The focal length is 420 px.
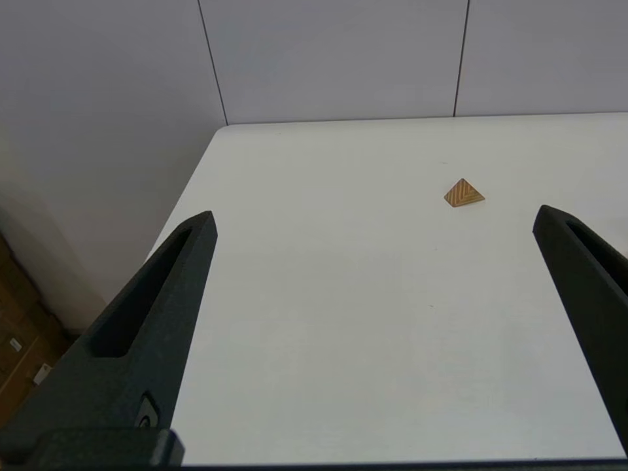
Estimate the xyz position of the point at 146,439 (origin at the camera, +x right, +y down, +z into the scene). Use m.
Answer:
(-0.023, 0.029, 0.061)

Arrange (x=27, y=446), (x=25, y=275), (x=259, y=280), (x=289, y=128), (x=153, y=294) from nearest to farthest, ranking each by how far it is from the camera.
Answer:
1. (x=27, y=446)
2. (x=153, y=294)
3. (x=259, y=280)
4. (x=289, y=128)
5. (x=25, y=275)

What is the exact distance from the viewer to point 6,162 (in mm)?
906

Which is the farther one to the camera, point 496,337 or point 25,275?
point 25,275

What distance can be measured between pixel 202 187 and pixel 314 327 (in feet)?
0.98

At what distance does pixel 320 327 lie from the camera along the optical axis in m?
0.40

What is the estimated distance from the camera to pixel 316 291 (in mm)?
434

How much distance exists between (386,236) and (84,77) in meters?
0.59

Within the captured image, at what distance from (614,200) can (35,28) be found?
874mm

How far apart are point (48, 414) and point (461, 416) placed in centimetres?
31.6

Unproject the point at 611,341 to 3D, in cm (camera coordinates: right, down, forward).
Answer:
(6.4, 2.3, 8.4)

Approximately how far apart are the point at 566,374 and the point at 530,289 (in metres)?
0.10

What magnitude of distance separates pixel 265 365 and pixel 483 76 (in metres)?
0.57

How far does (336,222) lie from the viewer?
518mm

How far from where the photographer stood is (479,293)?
0.41m

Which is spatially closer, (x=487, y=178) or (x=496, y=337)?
(x=496, y=337)

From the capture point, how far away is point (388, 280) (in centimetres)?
43.6

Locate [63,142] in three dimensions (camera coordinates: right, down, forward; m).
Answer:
(-0.462, -0.171, 0.820)

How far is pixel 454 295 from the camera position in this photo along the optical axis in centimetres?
41.2

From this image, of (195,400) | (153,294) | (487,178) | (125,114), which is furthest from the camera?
(125,114)

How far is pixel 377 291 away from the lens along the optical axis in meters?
0.43

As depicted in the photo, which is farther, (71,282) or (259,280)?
(71,282)

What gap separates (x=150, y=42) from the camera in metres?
0.69
